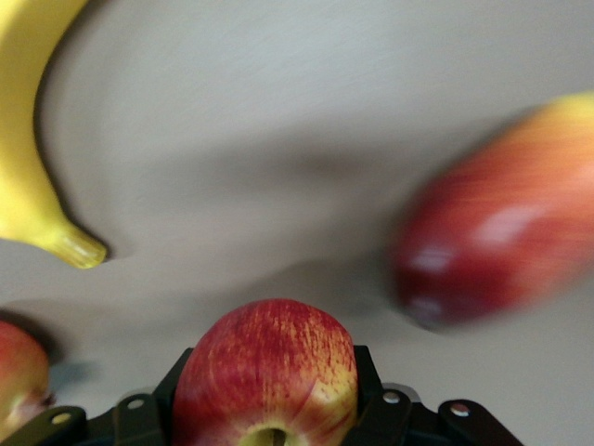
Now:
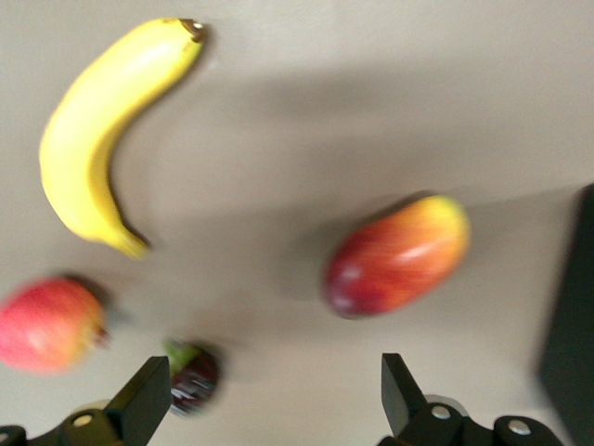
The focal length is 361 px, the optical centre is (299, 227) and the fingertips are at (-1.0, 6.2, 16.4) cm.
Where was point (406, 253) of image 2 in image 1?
[552, 185]
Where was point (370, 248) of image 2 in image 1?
[477, 190]
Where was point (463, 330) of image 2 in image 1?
out of view
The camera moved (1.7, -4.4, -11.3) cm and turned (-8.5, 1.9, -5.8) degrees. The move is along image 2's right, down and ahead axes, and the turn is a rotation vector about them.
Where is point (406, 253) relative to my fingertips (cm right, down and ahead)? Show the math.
Match in image 1: (552, 185)
Lens distortion: small
Without the rotation = (552, 185) rotated by (8.5, -1.9, 5.8) degrees = (546, 157)
Parallax in x = 546 - 406 = 140 px
Pixels from centre = 546 - 299 = 247 px
Depth = (focal length * move right - pixels from centre * move ahead) / parallax = (361 * 1.7 - 247 * (-11.3)) / 140 = (613.7 - (-2791.1)) / 140 = 3404.8 / 140 = 24.3 cm
Right of the camera = (x - centre x) * depth / focal length = (406 - 299) * 24.3 / 361 = 7.2 cm
Down from the camera = (y - centre y) * depth / focal length = (253 - 227) * 24.3 / 361 = 1.8 cm
From the fingertips = (right, down, depth) - fingertips = (7.2, 1.8, 24.3) - (-1.0, 6.2, 16.4) = (8.2, -4.4, 7.9) cm
Between the fingers? no
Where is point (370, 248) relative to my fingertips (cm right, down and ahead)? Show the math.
Match in image 1: (477, 190)
Lens distortion: small
Without the rotation = (477, 190) rotated by (8.5, -1.9, 5.8) degrees = (472, 154)
Parallax in x = 472 - 370 = 102 px
Pixels from centre = 472 - 299 = 173 px
Depth = (focal length * move right - pixels from centre * move ahead) / parallax = (361 * 1.7 - 173 * (-11.3)) / 102 = (613.7 - (-1954.9)) / 102 = 2568.6 / 102 = 25.2 cm
Right of the camera = (x - centre x) * depth / focal length = (370 - 299) * 25.2 / 361 = 5.0 cm
Down from the camera = (y - centre y) * depth / focal length = (248 - 227) * 25.2 / 361 = 1.5 cm
From the fingertips = (right, down, depth) - fingertips = (5.0, 1.5, 25.2) - (-1.0, 6.2, 16.4) = (6.0, -4.7, 8.8) cm
Between the fingers? no
